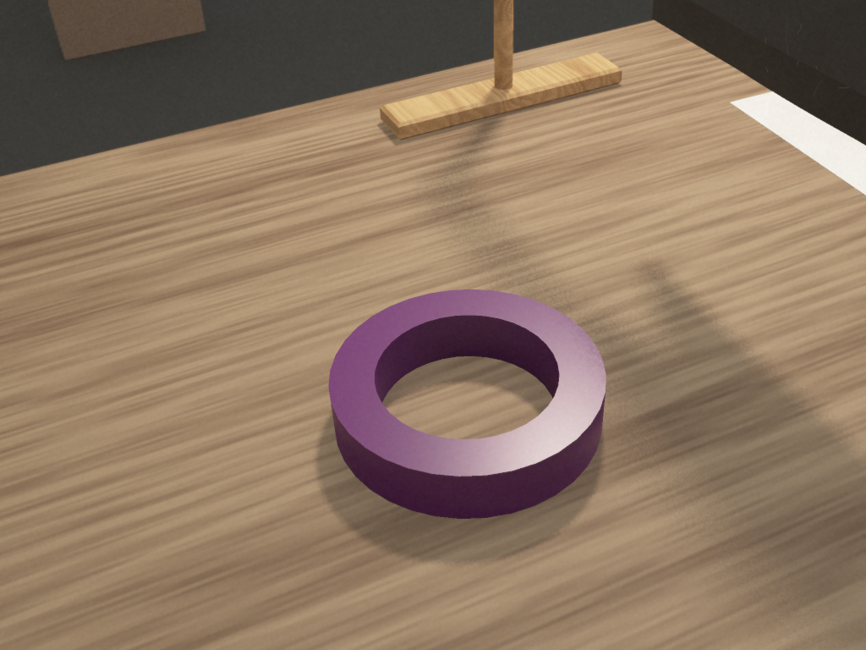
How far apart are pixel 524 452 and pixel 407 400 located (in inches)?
3.01

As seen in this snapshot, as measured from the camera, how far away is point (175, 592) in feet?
1.183

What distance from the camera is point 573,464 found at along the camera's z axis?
38.6 centimetres

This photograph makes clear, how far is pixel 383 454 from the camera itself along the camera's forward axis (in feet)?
1.235

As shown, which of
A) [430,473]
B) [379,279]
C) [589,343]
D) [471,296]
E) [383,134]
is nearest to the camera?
[430,473]

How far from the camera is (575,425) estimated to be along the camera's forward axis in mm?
384

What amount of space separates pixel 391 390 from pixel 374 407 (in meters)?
0.043

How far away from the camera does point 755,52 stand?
0.429 meters

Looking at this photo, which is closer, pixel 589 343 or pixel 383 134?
pixel 589 343

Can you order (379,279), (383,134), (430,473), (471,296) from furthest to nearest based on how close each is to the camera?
1. (383,134)
2. (379,279)
3. (471,296)
4. (430,473)

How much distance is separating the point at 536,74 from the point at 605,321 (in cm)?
24.2

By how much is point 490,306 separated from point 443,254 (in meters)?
0.082

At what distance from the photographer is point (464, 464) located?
14.60 inches

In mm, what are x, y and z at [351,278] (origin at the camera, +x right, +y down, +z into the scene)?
(-41, -24, 505)

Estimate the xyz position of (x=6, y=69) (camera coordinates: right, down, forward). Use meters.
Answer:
(-1.216, -0.727, 2.842)

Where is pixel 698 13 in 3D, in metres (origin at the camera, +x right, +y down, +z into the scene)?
(0.122, -0.143, 0.458)

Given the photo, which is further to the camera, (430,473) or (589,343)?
(589,343)

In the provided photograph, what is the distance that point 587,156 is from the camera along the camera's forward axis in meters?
0.589

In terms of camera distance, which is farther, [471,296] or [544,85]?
[544,85]

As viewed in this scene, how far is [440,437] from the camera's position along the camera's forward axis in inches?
15.04

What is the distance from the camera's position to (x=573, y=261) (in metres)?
0.508

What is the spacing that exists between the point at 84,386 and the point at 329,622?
0.576 ft

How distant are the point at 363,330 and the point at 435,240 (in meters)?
0.109
